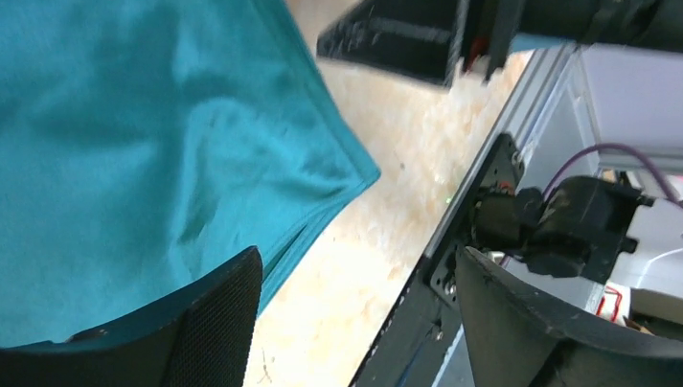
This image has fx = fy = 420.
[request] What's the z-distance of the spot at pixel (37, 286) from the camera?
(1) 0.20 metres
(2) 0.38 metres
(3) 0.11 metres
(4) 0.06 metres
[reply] (1) 0.20 metres
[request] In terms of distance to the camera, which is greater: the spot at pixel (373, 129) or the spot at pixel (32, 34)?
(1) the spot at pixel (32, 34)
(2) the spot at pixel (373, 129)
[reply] (2) the spot at pixel (373, 129)
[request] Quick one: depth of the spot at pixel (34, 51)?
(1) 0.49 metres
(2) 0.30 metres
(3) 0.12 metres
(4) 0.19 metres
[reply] (4) 0.19 metres
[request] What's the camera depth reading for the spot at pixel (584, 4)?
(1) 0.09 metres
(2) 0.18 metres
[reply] (2) 0.18 metres
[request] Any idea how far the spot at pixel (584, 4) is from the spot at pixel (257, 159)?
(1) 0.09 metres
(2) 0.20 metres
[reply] (2) 0.20 metres
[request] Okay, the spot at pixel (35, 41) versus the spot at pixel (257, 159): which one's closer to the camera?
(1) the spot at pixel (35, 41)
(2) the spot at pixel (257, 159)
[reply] (1) the spot at pixel (35, 41)
